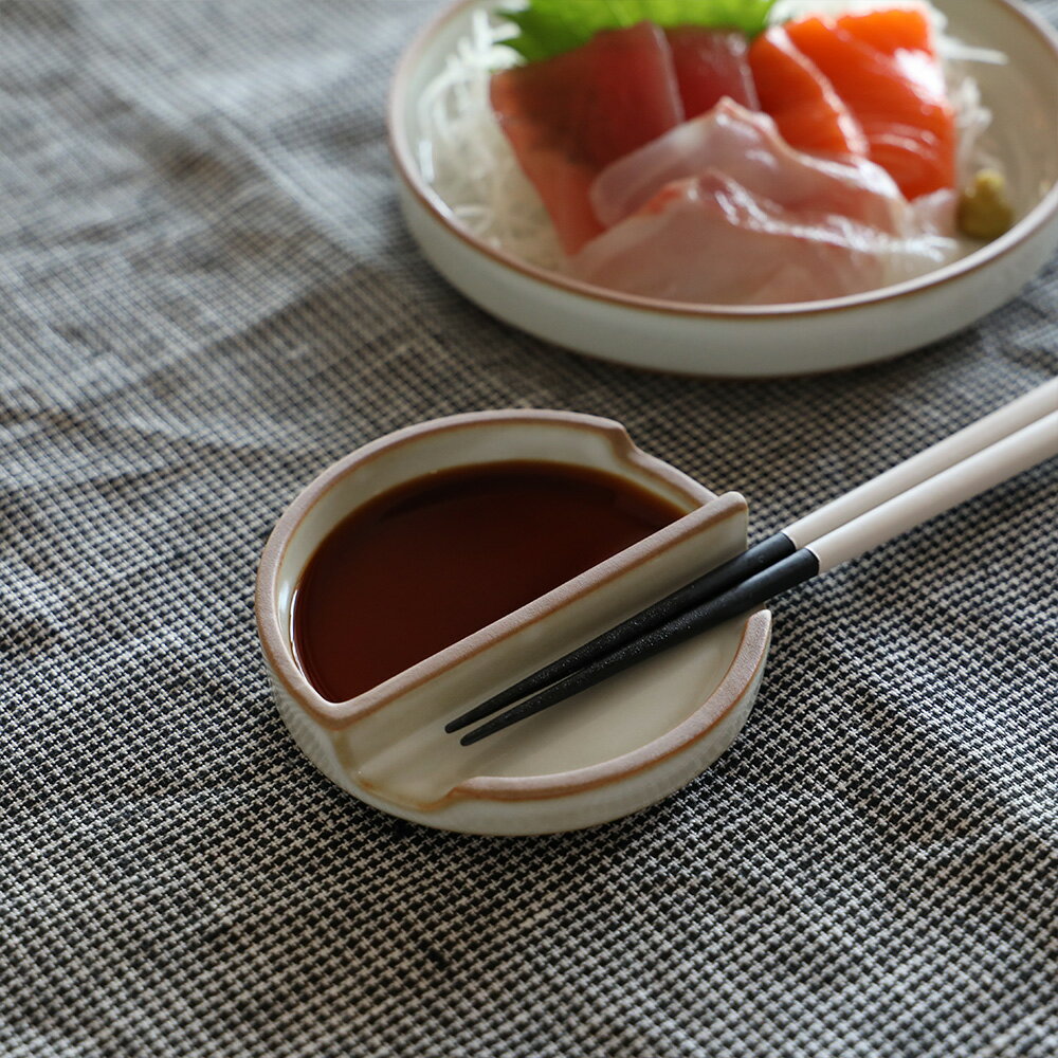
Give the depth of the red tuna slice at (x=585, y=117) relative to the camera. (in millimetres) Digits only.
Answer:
437
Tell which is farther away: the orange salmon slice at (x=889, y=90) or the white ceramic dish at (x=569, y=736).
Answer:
orange salmon slice
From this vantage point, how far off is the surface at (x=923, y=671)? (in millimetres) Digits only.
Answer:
362
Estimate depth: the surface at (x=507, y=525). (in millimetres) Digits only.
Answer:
364
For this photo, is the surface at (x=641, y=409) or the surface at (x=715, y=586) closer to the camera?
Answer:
surface at (x=715, y=586)
